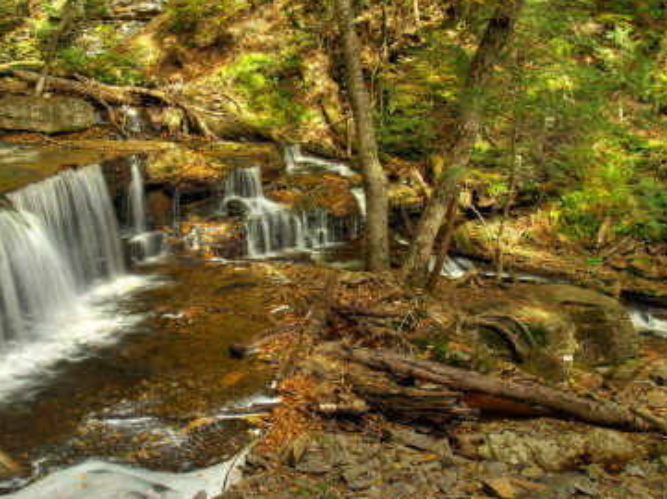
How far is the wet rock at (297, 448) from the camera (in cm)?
462.9
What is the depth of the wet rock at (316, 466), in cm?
442.2
